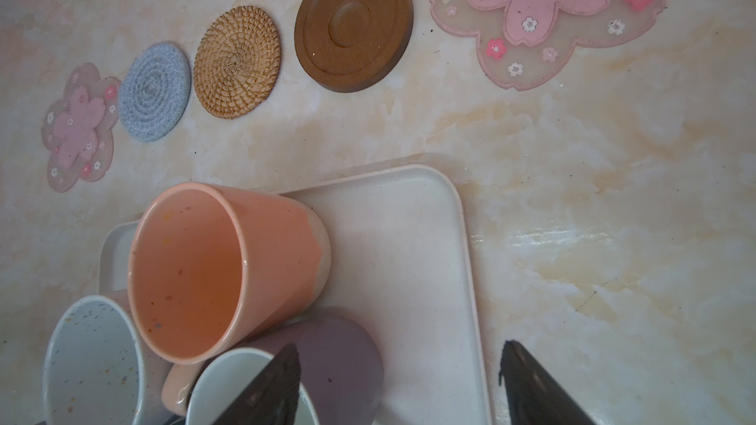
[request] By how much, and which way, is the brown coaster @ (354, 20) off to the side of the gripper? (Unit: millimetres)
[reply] 38 mm left
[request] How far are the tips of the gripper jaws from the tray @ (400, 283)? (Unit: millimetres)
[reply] Approximately 119 mm
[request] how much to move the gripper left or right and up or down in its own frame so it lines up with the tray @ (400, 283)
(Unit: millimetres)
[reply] 1 mm right, 60 mm down
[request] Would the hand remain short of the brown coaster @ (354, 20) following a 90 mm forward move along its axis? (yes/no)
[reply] Yes
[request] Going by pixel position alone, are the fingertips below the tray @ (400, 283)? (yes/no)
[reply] Yes
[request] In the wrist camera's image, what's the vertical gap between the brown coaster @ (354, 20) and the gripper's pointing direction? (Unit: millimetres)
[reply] 105 mm up
